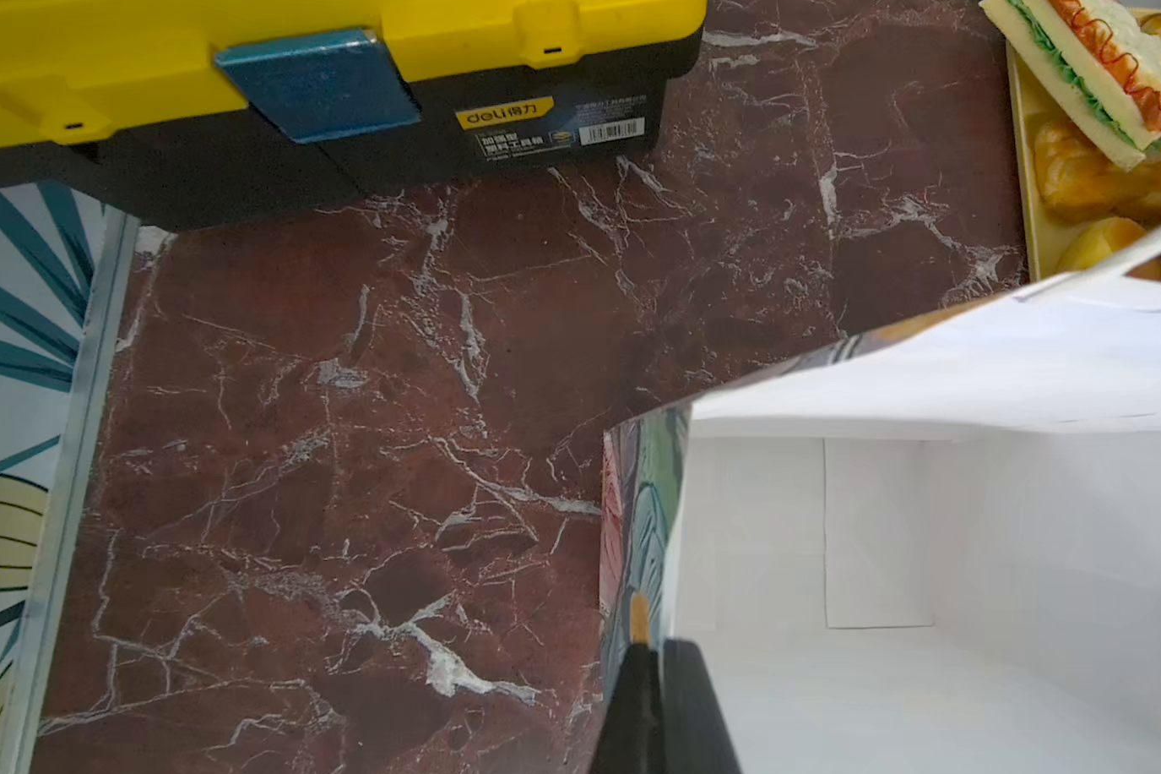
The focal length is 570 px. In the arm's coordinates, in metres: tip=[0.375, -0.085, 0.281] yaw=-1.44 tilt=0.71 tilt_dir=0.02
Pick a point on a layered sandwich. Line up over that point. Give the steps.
Layered sandwich: pixel (1119, 79)
Going straight down, the gripper lands at: (618, 533)
Offset right in the picture ≈ 0.310 m
Offset up in the picture ≈ 0.262 m
Picture right, in the arm's axes = (cos(yaw), sin(yaw)) = (cos(-1.44), sin(-1.44)) = (0.130, -0.991)
Picture up, in the arm's axes = (-sin(yaw), cos(yaw)) = (0.991, 0.130)
Move = offset right * picture right + offset up * picture up = 0.310 * (0.130, -0.991) + 0.262 * (0.991, 0.130) = (0.300, -0.273) m
New position = tip + move = (0.375, -0.085) + (0.300, -0.273) = (0.675, -0.358) m
Distance to move = sqrt(0.300^2 + (-0.273)^2) = 0.406 m
Lined up before moving (within 0.02 m)? 0.406 >= 0.02, so no
